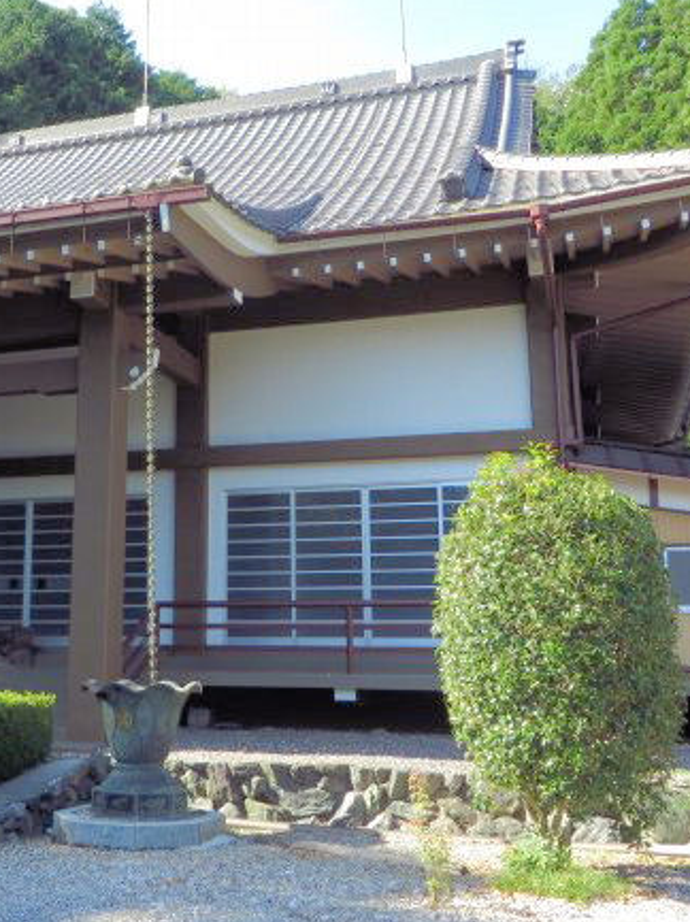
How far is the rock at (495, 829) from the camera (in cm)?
714.1
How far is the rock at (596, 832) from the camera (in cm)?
707.8
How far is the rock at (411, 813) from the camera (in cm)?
729.3
